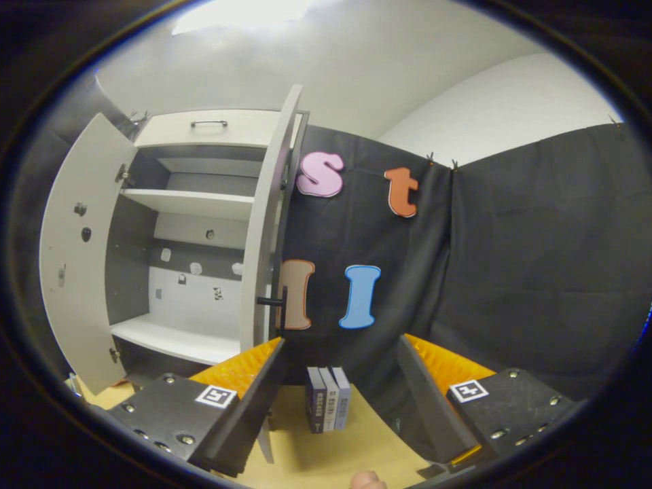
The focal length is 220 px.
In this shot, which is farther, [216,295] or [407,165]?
[407,165]

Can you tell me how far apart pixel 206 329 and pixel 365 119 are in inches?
105.84

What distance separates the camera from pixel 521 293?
0.520 metres

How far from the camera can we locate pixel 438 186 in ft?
3.274

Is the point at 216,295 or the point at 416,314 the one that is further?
the point at 416,314

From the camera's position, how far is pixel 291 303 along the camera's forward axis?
857 mm

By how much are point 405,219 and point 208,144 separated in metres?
0.857

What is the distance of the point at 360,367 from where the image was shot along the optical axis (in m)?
0.879

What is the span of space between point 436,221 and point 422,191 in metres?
0.182

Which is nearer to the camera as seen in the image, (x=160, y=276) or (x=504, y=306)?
(x=504, y=306)

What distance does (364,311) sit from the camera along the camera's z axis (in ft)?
2.959

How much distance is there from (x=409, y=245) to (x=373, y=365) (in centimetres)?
67.7

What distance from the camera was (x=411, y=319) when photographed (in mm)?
896

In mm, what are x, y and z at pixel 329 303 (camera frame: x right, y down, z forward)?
(14, 279, 885)

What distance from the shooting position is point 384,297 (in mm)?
916

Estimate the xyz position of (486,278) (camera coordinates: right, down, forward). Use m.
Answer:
(0.636, 0.152, 0.691)

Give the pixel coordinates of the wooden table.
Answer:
(338, 455)

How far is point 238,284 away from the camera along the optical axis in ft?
2.579
